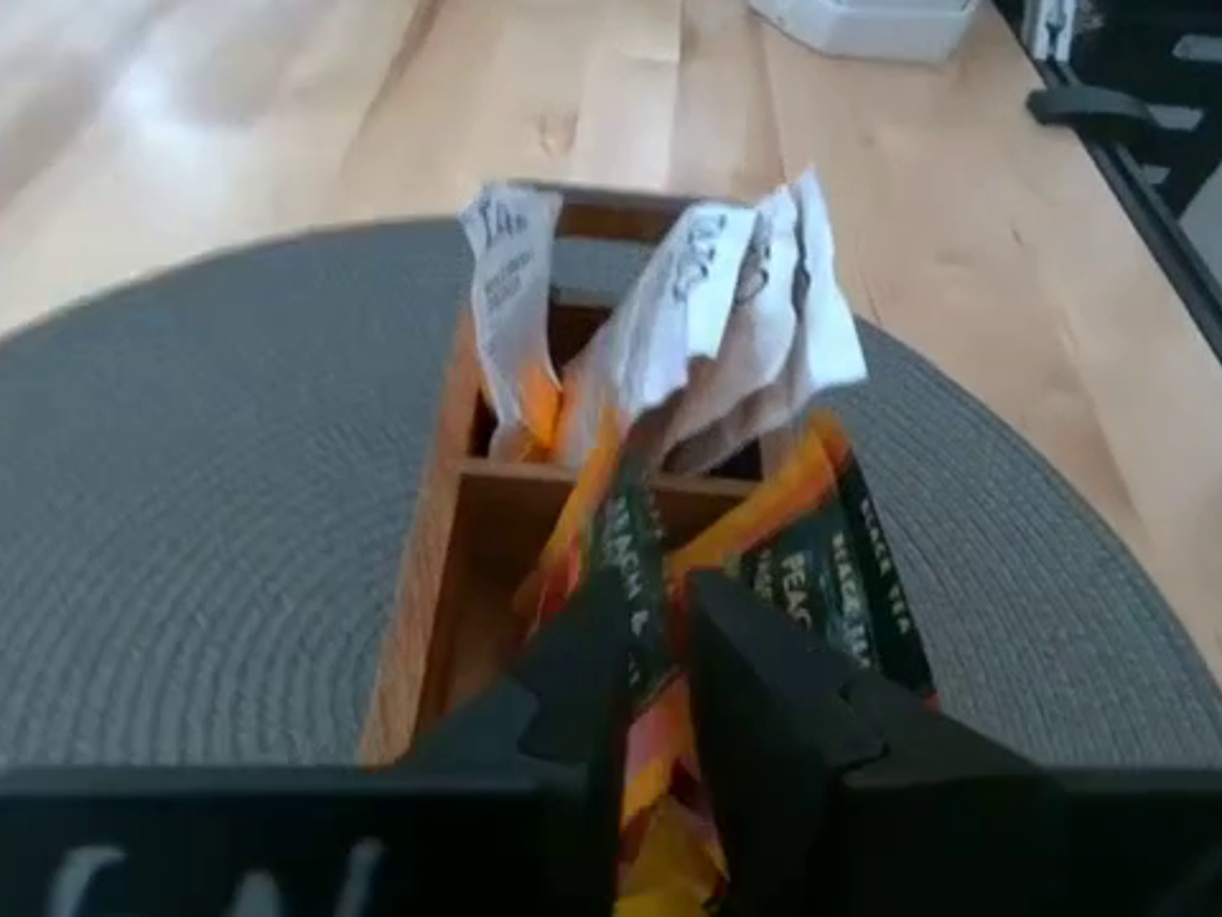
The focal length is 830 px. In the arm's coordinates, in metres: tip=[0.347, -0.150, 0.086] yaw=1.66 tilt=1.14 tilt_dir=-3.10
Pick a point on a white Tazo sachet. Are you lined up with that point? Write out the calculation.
White Tazo sachet: pixel (507, 220)
Going straight down, the gripper lands at: (590, 850)
Gap right in the image: about -0.029 m
Gap up in the image: about 0.117 m
Image right, in the arm's axes = (cos(yaw), sin(yaw)) = (cos(1.66), sin(1.66)) = (-0.089, 0.996)
Image up, in the arm's axes = (-sin(yaw), cos(yaw)) = (-0.996, -0.089)
Move = gap right * image right + gap up * image up = -0.029 * (-0.089, 0.996) + 0.117 * (-0.996, -0.089) = (-0.114, -0.039) m
New position = tip + move = (0.347, -0.150) + (-0.114, -0.039) = (0.233, -0.189) m
Length of the move = sqrt((-0.114)^2 + (-0.039)^2) = 0.120 m
Lined up (within 0.02 m)? 0.120 >= 0.02, so no
